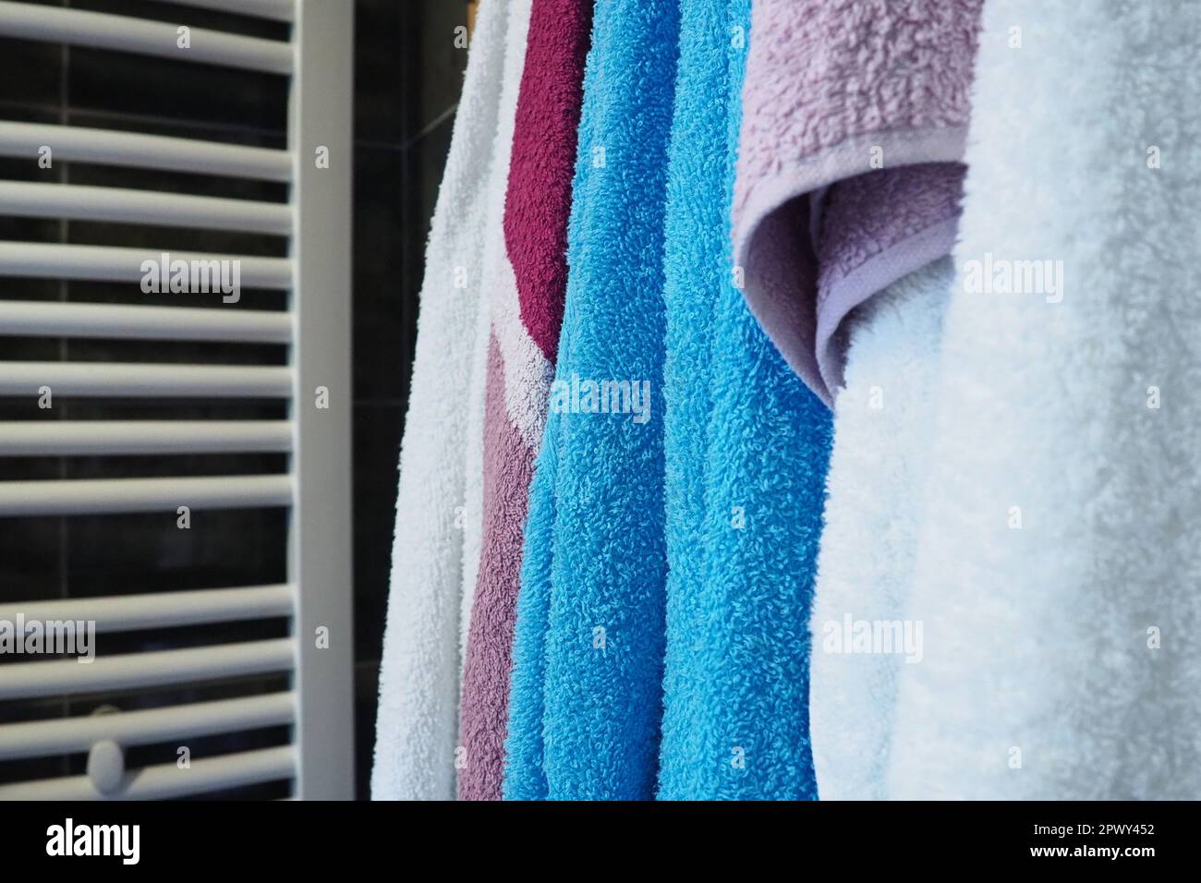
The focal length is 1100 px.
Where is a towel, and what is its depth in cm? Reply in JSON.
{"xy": [872, 526], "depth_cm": 69.3}
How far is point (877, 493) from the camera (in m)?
0.69
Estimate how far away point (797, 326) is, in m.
0.73
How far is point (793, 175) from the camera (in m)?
0.65
